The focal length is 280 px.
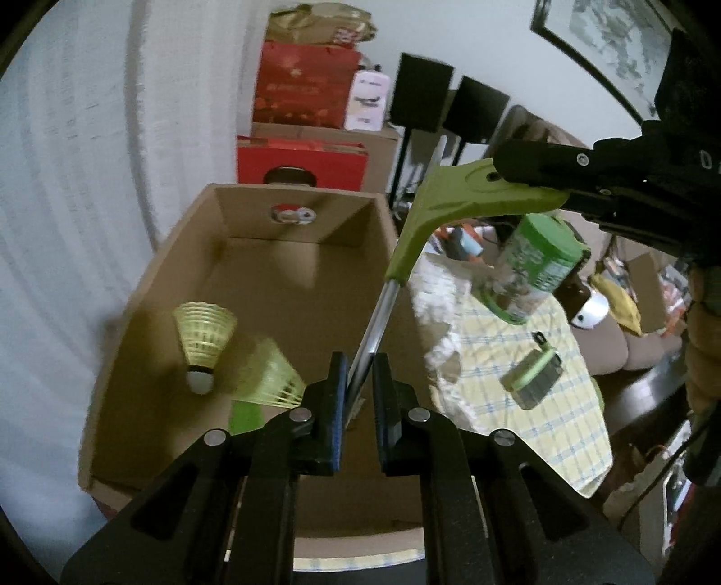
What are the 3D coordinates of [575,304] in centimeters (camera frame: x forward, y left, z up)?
(54.2, -54.1, -3.7)

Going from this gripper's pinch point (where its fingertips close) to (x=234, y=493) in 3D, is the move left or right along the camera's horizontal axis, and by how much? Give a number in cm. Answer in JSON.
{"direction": "left", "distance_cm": 3.4}

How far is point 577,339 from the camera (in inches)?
25.57

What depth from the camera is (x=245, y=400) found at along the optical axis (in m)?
0.20

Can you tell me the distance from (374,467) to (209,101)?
0.51m

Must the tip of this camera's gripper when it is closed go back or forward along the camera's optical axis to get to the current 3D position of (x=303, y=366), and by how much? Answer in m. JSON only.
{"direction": "forward", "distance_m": 0.136}

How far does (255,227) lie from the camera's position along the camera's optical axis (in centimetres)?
36.6

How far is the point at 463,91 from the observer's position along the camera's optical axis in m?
0.71

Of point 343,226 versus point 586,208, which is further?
point 343,226

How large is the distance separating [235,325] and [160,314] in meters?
0.09

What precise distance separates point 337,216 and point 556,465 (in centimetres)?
43.1

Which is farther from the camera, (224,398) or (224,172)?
(224,172)

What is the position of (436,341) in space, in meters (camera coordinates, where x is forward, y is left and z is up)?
(0.243, -0.071, -0.047)

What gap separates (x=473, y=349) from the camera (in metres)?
0.33

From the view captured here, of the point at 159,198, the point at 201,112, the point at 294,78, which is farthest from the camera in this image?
the point at 294,78

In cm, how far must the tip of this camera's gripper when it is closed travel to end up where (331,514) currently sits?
15.8

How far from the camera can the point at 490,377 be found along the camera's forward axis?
299 millimetres

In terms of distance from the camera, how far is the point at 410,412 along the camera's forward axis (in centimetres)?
8.2

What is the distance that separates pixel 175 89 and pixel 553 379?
559 millimetres

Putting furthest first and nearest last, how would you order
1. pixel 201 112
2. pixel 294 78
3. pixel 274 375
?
pixel 294 78
pixel 201 112
pixel 274 375

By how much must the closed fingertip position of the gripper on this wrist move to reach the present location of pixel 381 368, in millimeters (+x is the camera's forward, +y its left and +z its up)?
(-21, -10, 3)

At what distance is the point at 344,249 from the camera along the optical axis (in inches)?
15.54

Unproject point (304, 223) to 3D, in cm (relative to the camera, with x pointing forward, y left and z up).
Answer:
(36.7, 7.4, 9.0)

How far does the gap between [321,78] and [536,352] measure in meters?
0.68

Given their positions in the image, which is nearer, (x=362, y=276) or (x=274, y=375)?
(x=274, y=375)

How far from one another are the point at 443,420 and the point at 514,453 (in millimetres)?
26

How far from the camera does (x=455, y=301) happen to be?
14.61 inches
